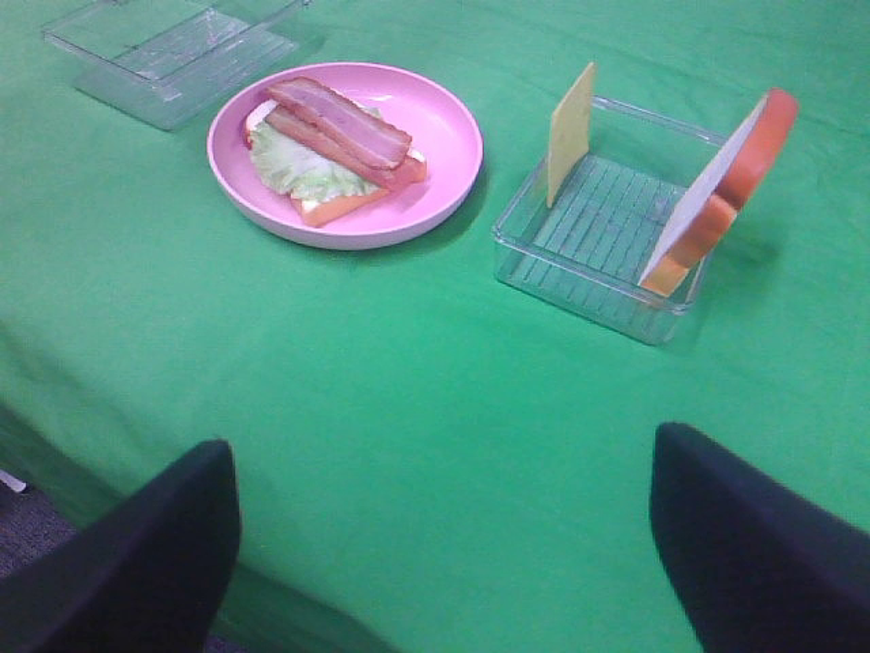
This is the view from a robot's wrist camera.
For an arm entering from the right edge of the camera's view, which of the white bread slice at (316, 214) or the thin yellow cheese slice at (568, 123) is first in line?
the thin yellow cheese slice

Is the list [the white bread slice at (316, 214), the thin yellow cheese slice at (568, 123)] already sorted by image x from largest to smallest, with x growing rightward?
no

